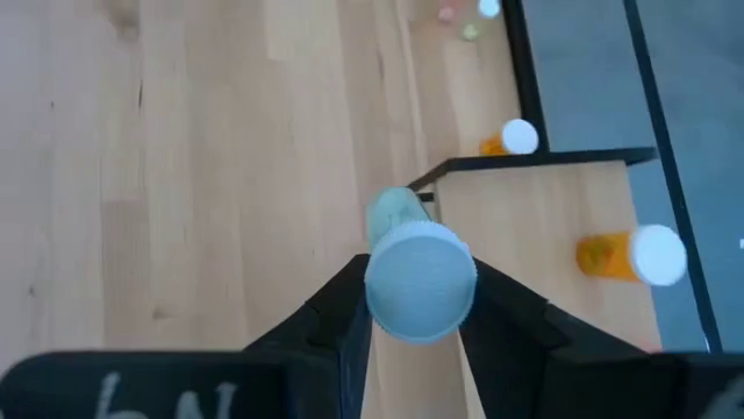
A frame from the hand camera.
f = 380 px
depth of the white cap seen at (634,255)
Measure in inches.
11.3 inches

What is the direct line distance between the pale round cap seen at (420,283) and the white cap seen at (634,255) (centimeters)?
27.8 centimeters

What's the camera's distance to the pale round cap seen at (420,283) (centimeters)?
8.5 centimeters

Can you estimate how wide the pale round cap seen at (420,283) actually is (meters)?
0.025 meters

